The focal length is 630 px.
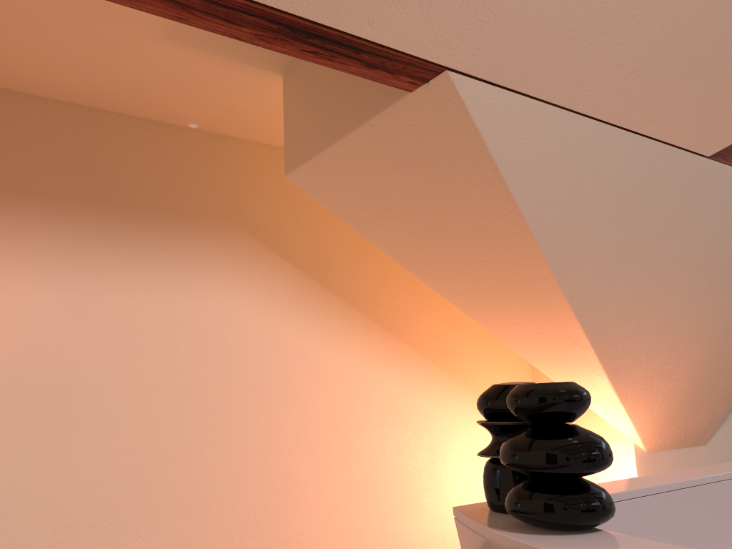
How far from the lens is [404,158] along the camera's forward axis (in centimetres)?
173

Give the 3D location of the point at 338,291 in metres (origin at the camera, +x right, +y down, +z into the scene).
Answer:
(-0.12, -0.04, 2.74)

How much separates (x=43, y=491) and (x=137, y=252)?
2.79ft

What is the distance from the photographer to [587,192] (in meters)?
1.82

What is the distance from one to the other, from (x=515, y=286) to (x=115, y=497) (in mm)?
1506

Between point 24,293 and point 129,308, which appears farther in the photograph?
point 129,308

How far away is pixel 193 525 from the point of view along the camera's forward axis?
2.26 metres

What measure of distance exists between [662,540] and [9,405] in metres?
1.86

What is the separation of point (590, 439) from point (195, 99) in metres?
1.92

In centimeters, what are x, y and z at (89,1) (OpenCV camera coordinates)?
(-75, -81, 172)

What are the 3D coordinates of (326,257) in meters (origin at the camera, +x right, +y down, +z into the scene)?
(-0.17, -0.18, 2.74)

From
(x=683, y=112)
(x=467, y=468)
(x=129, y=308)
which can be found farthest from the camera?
(x=467, y=468)

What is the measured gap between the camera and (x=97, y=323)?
217 centimetres

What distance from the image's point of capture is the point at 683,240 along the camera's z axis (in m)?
2.16

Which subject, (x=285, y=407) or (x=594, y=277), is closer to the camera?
(x=594, y=277)

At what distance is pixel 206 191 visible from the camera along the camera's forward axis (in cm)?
249

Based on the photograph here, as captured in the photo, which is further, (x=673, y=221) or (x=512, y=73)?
(x=673, y=221)

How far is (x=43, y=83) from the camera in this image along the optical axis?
2.14 meters

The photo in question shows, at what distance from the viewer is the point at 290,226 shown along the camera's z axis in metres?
2.67

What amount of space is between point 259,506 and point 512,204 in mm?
1484

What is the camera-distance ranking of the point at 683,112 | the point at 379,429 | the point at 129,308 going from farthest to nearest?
1. the point at 379,429
2. the point at 129,308
3. the point at 683,112

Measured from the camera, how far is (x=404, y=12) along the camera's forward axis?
1.28m

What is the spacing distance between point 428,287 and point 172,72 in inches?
58.8
